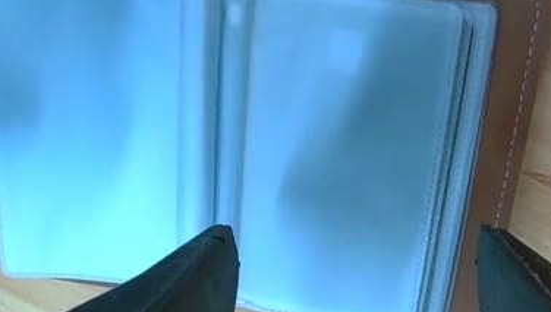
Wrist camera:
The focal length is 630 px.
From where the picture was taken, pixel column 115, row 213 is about 189 mm away.
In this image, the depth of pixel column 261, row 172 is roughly 173 mm.
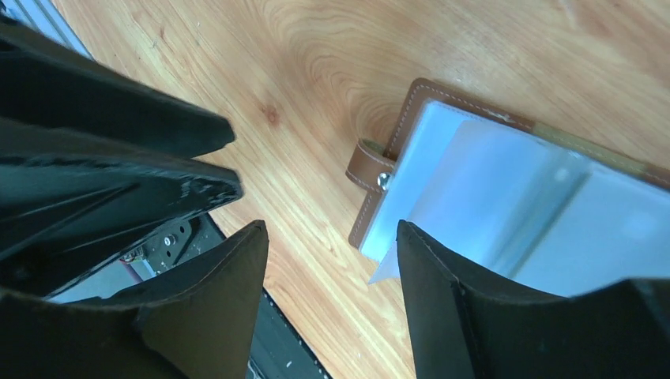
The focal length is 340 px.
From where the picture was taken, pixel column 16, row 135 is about 85 mm away.
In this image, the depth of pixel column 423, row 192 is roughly 171 mm.
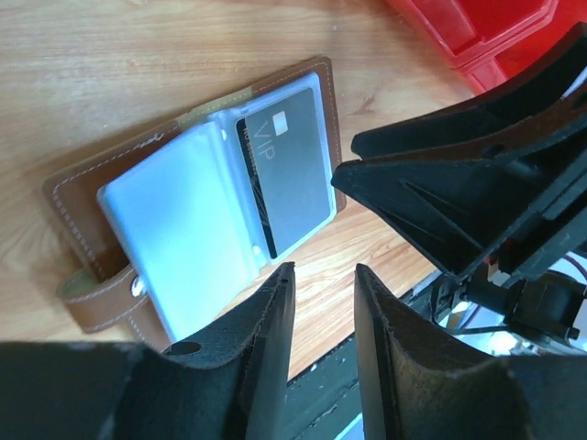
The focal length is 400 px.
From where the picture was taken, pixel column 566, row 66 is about 156 mm away.
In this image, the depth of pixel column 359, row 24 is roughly 239 mm.
